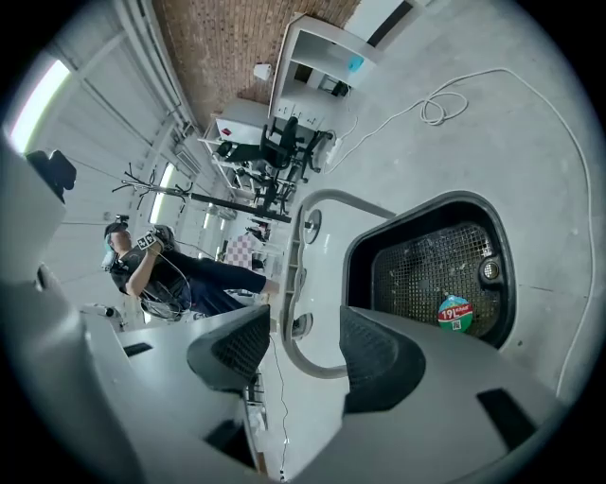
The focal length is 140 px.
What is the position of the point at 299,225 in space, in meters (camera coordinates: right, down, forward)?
(-0.003, -0.013, 0.141)

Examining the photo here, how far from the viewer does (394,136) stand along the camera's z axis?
1.504 ft

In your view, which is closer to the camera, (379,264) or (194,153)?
(379,264)

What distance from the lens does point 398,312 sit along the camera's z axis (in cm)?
21.6

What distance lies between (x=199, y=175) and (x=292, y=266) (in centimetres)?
487.9

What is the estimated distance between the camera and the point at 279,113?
140.7 cm

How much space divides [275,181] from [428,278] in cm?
238.0

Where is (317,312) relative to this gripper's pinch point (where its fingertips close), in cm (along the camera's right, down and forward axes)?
(9.4, 36.7, 64.5)

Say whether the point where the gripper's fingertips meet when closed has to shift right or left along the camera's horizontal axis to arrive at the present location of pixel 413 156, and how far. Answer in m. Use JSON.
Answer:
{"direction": "right", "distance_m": 0.382}

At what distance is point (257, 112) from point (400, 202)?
7.848 feet

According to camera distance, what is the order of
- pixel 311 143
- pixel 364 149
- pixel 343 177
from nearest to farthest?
pixel 364 149
pixel 343 177
pixel 311 143

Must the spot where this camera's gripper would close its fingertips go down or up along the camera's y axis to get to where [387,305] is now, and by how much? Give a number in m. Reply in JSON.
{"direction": "down", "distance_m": 0.080}

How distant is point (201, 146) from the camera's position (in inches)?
113.29

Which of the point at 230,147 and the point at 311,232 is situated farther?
the point at 230,147

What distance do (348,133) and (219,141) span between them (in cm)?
244.4

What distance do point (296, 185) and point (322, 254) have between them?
1803 mm

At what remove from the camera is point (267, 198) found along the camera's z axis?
2.472 meters

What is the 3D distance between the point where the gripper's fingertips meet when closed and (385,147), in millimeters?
708

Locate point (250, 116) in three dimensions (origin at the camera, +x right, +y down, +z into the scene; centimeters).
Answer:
(-76.4, -179.9, 164.9)

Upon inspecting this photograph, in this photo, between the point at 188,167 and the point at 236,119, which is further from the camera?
the point at 188,167

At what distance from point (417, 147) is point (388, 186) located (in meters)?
0.173

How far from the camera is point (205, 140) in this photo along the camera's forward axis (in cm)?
195.5

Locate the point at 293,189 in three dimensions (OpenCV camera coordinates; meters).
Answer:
(-0.165, -0.875, 2.453)

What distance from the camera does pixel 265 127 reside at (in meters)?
1.060

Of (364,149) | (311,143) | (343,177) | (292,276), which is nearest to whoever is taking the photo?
(292,276)

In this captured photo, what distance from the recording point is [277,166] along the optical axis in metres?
1.427

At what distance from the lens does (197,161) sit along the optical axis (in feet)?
9.990
